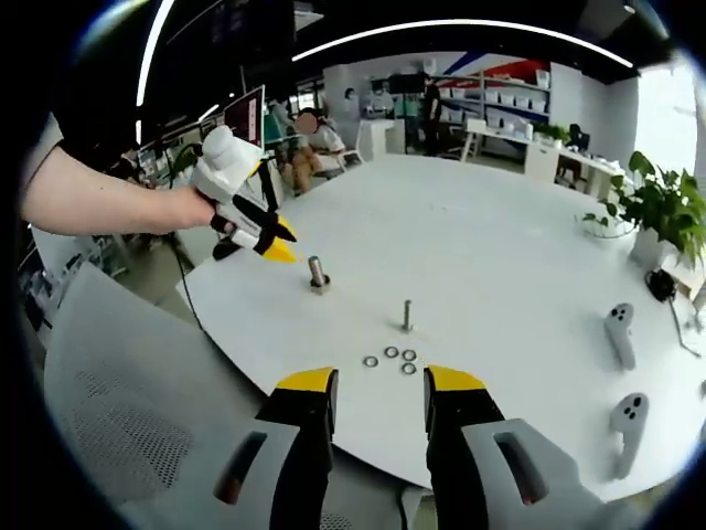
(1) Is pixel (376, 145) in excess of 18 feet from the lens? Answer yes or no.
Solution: no
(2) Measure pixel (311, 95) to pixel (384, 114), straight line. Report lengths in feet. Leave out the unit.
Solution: 6.4
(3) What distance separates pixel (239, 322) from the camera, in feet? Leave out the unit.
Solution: 1.1
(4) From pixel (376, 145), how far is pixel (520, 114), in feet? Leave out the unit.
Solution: 10.6
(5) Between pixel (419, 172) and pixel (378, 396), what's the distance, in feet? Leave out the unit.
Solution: 2.7
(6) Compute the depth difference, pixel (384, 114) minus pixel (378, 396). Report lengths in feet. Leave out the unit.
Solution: 11.9
